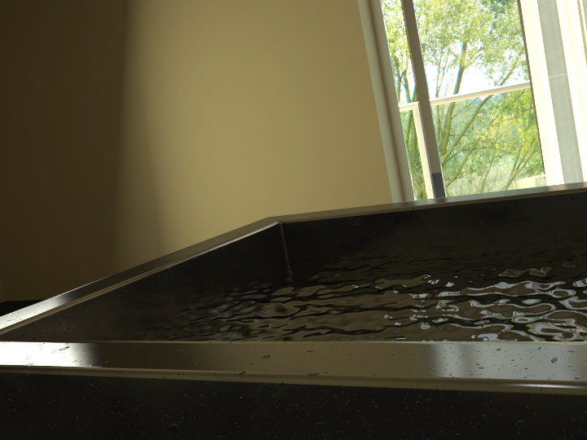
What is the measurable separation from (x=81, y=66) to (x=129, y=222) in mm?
1153

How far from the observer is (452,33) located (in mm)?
3869

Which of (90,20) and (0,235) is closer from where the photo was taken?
(90,20)

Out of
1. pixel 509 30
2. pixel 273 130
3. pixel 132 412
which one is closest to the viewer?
pixel 132 412

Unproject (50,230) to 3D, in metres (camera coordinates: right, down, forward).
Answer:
(-1.88, 0.08, 5.52)

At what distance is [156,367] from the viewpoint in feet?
2.50

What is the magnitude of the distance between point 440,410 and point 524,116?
3429 mm

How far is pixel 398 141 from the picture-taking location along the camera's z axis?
4.14 meters

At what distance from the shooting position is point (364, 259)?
5.59 ft

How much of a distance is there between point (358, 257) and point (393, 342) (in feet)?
3.31

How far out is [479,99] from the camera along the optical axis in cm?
387

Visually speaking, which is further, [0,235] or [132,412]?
[0,235]

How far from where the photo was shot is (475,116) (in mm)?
3900

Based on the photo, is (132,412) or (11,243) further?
(11,243)

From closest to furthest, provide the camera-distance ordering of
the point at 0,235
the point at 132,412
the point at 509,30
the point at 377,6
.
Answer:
1. the point at 132,412
2. the point at 509,30
3. the point at 377,6
4. the point at 0,235

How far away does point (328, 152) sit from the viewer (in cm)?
419

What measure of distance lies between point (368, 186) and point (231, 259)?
8.43ft

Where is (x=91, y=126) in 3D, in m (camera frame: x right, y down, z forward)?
(-1.44, -0.67, 5.09)

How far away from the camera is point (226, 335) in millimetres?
1278

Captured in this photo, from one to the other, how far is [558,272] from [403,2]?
298 cm

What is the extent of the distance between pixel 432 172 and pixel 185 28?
180 cm

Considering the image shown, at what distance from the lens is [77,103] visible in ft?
16.8

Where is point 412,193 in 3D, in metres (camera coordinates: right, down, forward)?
(0.68, -0.15, 4.16)
